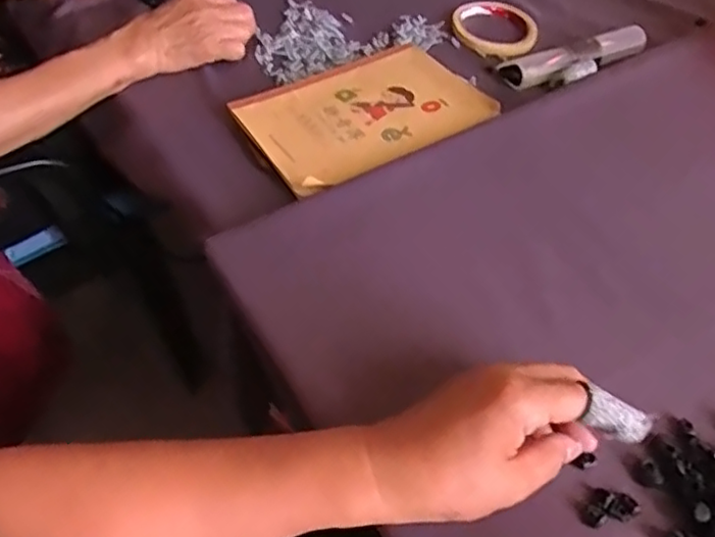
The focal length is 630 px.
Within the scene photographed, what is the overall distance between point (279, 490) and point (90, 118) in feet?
1.508

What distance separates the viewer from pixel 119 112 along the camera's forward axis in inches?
25.24

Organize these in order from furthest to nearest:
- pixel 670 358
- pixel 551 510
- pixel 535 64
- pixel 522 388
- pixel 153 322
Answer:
1. pixel 153 322
2. pixel 535 64
3. pixel 670 358
4. pixel 551 510
5. pixel 522 388

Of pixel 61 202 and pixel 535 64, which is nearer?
pixel 535 64

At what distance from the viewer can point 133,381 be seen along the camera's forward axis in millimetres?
1025

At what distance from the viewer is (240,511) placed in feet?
1.003

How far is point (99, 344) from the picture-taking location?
0.972m

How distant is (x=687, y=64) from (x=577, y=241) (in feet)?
0.936

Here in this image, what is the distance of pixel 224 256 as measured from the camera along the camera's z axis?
1.494 ft

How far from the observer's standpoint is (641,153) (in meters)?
0.549

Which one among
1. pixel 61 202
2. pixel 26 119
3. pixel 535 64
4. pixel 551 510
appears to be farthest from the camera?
pixel 61 202

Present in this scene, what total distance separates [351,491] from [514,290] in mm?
212

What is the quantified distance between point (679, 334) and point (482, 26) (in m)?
0.437

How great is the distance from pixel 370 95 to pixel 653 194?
26.7 cm

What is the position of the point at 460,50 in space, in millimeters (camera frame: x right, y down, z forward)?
(113, -239, 692)

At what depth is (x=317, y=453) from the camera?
1.042 feet

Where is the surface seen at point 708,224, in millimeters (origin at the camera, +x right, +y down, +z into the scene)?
(282, -36, 508)

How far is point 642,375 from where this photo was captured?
0.406 meters

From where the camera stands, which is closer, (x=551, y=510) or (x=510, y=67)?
(x=551, y=510)

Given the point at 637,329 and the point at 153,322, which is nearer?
the point at 637,329

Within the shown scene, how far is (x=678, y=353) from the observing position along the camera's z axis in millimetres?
417

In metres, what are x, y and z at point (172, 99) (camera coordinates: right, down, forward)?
(-0.188, -0.172, 0.643)
